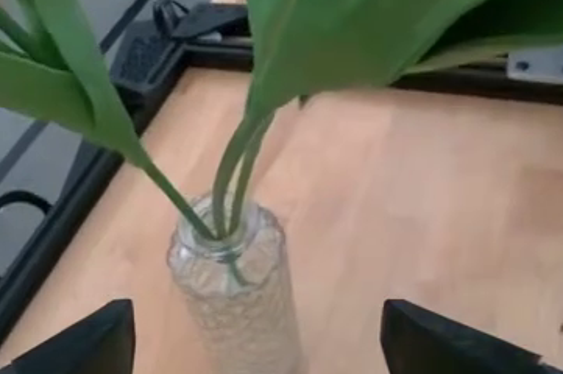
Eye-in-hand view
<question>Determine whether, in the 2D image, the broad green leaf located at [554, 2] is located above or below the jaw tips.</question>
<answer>Above.</answer>
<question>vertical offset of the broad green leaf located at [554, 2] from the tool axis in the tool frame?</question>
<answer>Up by 6.6 cm.</answer>
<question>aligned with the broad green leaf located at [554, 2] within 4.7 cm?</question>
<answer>No.</answer>
